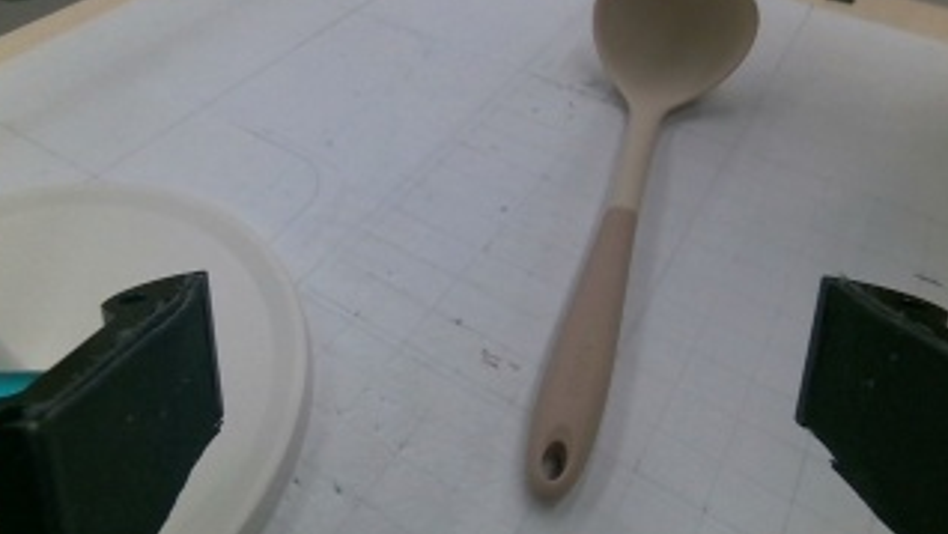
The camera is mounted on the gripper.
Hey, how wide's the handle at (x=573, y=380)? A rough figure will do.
about 0.02 meters
